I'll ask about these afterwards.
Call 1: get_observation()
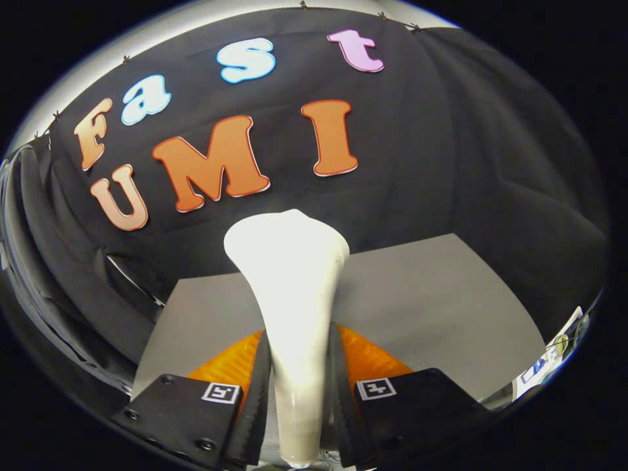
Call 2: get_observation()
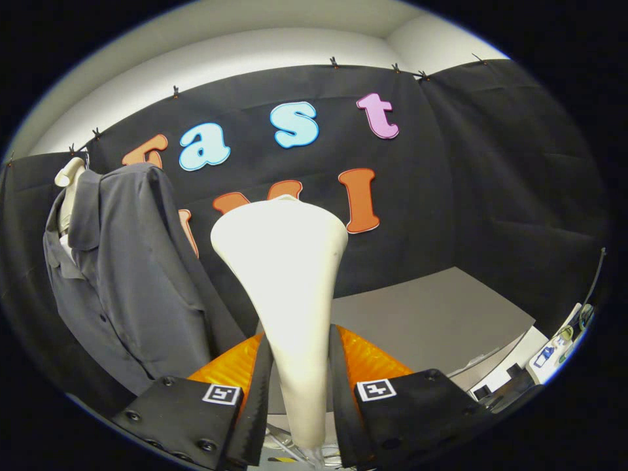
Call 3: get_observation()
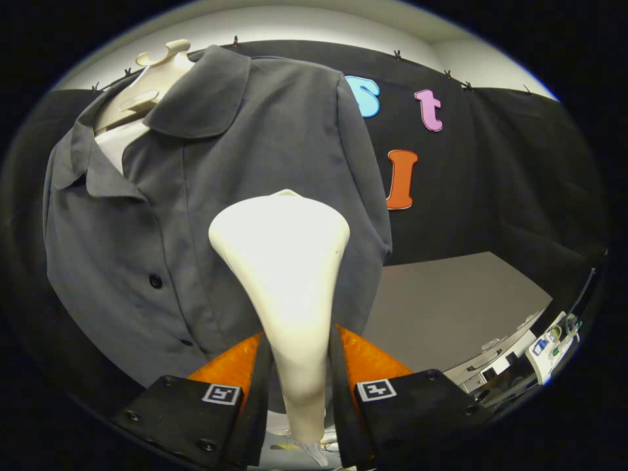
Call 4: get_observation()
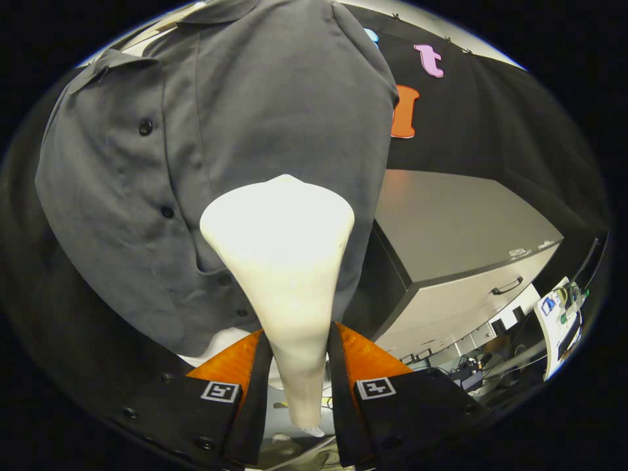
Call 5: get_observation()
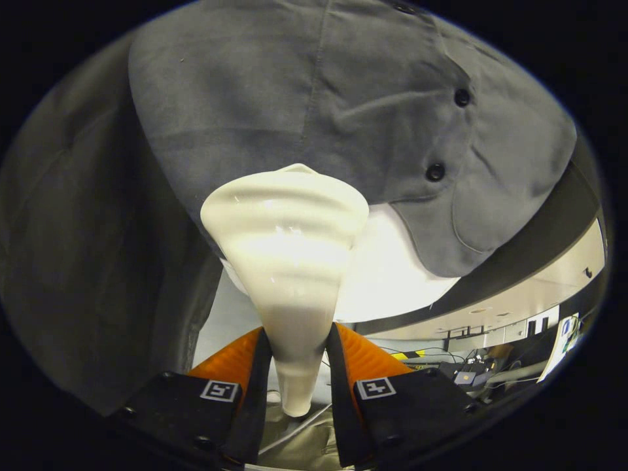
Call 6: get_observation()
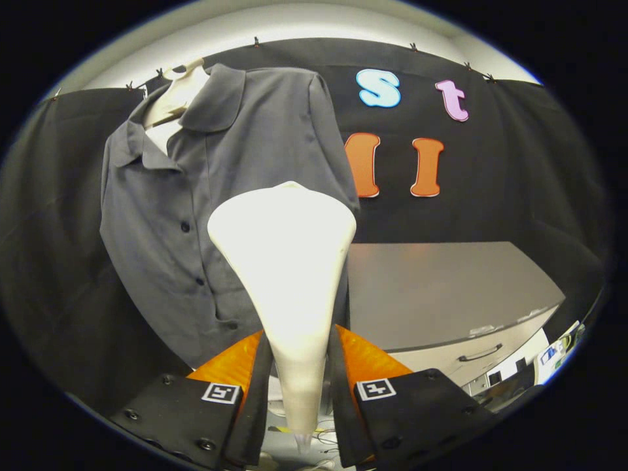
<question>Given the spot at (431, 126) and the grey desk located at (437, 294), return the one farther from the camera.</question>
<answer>spot at (431, 126)</answer>
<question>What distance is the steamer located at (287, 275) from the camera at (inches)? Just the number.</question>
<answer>4.9</answer>
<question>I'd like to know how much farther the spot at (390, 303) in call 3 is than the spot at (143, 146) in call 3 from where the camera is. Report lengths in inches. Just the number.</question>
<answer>8.9</answer>
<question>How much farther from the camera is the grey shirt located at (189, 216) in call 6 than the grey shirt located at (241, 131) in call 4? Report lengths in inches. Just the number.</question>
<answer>4.0</answer>
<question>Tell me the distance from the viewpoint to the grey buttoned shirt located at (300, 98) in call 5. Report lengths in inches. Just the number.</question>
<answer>4.1</answer>
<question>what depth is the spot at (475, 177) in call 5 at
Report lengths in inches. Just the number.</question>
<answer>5.0</answer>
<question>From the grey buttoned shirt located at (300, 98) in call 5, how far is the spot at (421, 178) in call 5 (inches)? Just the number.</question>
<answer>4.1</answer>
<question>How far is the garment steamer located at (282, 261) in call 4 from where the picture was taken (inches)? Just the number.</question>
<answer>4.6</answer>
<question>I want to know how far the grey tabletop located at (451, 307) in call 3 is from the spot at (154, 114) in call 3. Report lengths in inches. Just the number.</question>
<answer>20.4</answer>
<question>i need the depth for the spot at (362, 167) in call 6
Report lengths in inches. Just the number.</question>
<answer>34.5</answer>
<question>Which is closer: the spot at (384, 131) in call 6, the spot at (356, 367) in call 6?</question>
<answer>spot at (356, 367) in call 6</answer>
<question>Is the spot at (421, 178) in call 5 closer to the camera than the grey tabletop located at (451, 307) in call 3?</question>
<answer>yes</answer>
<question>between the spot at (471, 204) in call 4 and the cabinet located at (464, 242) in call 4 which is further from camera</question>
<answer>spot at (471, 204) in call 4</answer>
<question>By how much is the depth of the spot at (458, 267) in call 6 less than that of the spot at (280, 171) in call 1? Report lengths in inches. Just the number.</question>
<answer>13.4</answer>
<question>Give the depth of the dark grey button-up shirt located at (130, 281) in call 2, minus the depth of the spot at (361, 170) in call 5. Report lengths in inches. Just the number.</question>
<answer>3.1</answer>
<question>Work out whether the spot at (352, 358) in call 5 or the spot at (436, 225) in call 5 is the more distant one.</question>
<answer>spot at (436, 225) in call 5</answer>
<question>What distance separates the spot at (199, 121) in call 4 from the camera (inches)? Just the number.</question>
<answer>5.4</answer>
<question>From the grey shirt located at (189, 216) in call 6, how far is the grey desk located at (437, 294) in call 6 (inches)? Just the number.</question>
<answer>16.6</answer>
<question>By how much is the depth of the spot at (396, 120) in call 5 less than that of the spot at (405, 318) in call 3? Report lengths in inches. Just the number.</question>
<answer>8.0</answer>
